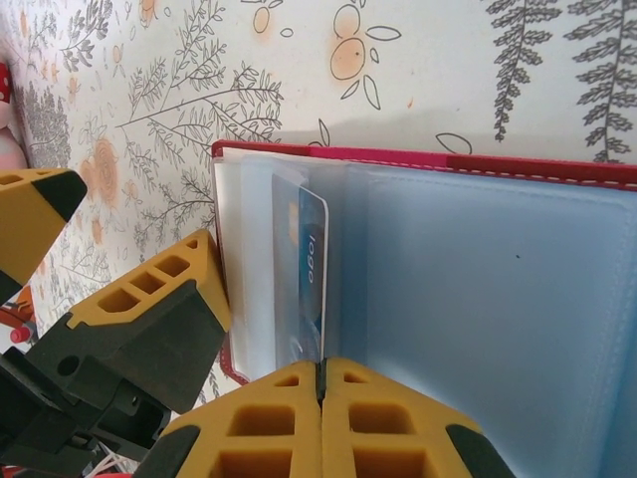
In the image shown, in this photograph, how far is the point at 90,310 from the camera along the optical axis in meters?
0.122

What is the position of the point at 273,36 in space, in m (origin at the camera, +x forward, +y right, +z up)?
(0.131, -0.016, 0.068)

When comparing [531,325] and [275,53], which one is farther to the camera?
[275,53]

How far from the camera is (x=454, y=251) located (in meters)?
0.093

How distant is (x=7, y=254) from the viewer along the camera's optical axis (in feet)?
0.624

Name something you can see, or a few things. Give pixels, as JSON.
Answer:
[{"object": "blue credit card", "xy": [309, 265]}]

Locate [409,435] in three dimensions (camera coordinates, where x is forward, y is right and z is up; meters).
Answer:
(0.061, 0.014, -0.031)

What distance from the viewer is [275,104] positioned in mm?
135

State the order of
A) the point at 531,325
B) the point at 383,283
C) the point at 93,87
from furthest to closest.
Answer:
the point at 93,87
the point at 383,283
the point at 531,325

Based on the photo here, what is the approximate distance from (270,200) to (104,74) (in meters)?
0.179

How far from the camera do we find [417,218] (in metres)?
0.099

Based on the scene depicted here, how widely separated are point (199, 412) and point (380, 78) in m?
0.090

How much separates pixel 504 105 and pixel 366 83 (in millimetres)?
38

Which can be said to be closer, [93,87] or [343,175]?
[343,175]

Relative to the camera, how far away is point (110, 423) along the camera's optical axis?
13.2cm

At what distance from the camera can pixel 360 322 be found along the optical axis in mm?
120

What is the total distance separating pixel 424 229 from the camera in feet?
0.322

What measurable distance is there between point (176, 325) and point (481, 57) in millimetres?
117
